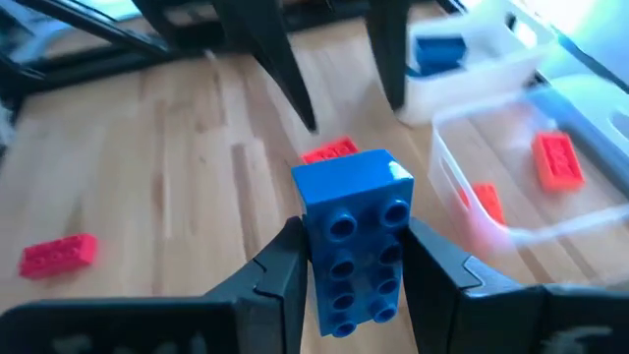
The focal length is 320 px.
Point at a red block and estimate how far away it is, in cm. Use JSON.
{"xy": [51, 259], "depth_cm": 32.7}
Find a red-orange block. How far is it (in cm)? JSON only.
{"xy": [332, 148], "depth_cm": 38.6}
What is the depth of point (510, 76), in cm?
38.9
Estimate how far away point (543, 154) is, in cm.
35.1
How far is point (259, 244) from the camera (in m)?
0.343
